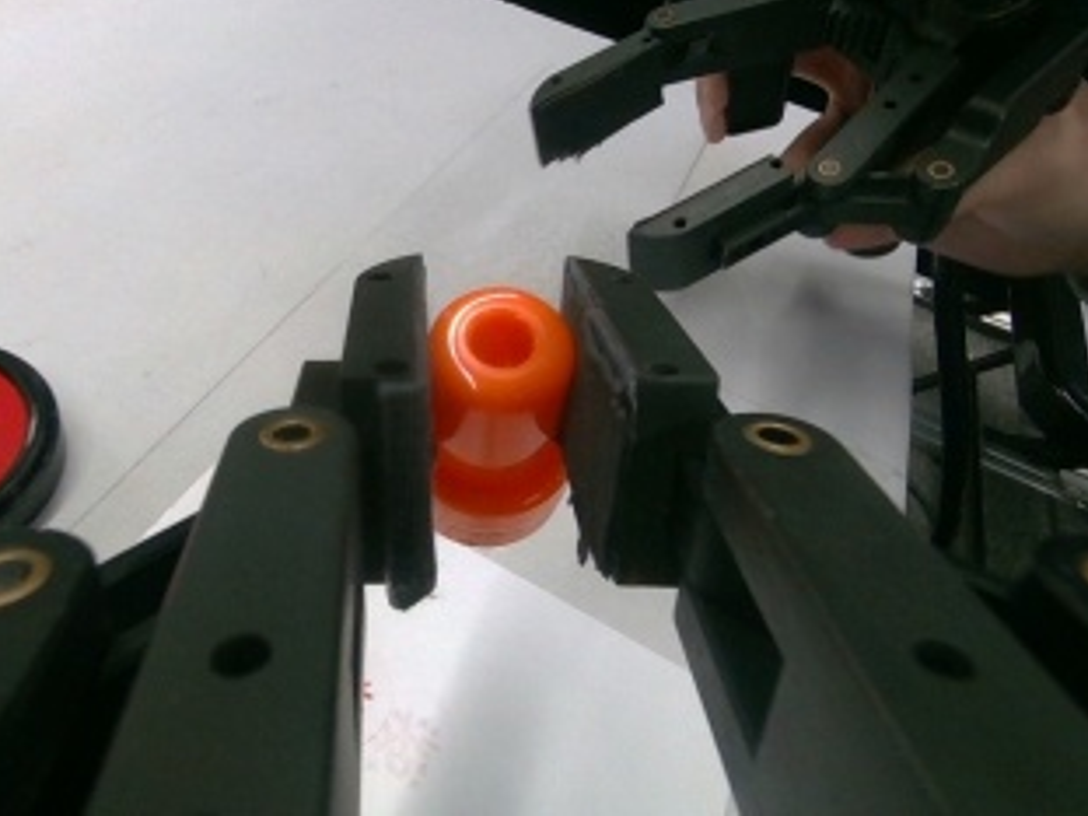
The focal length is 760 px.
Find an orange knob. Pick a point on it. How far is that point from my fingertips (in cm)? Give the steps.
Where the fingertips would meet: at (474, 363), depth: about 10.8 cm
Orange knob: at (498, 334), depth: about 10.0 cm
Ahead = object depth - fingertip depth = 10.0 - 10.8 = -0.8 cm
Right of the fingertips: about 0.3 cm
Down from the fingertips: about -0.3 cm
Straight-line distance = sqrt(ahead^2 + right^2 + down^2) = sqrt((-0.8)^2 + 0.3^2 + (-0.3)^2) = 0.9 cm
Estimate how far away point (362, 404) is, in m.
0.079
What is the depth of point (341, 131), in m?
0.325
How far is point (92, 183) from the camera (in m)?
0.273
